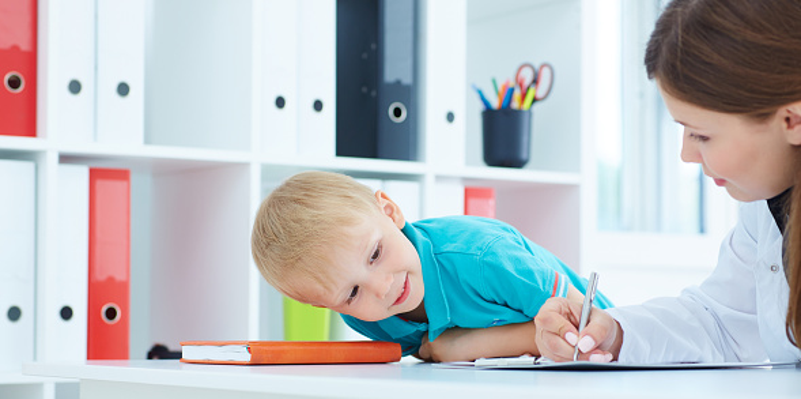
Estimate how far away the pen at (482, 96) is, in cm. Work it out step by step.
Edges: (474, 84), (488, 110)
True span parallel to the image plane ≈ 6.1 cm
Span in the image = √((488 - 474)² + (110 - 84)²) = 30 px
Focal length ≈ 1000 px
Distance from the camera = focal length × true span / span in the image = 1000 × 6.1 / 30 = 203.3 cm
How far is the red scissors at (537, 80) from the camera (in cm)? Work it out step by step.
Edges: (514, 79), (554, 79)
True span parallel to the image plane ≈ 8.9 cm
Span in the image = 554 - 514 = 40 px
Distance from the camera = focal length × true span / span in the image = 1000 × 8.9 / 40 = 222.5 cm
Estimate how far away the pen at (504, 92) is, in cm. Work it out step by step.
Edges: (505, 81), (504, 108)
True span parallel to the image plane ≈ 5.7 cm
Span in the image = √((505 - 504)² + (108 - 81)²) = 27 px
Distance from the camera = focal length × true span / span in the image = 1000 × 5.7 / 27 = 211.1 cm
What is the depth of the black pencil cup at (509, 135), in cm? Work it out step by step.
Edges: (507, 108), (506, 167)
True span parallel to the image plane ≈ 12.2 cm
Span in the image = √((507 - 506)² + (167 - 108)²) = 59 px
Distance from the camera = focal length × true span / span in the image = 1000 × 12.2 / 59 = 206.8 cm
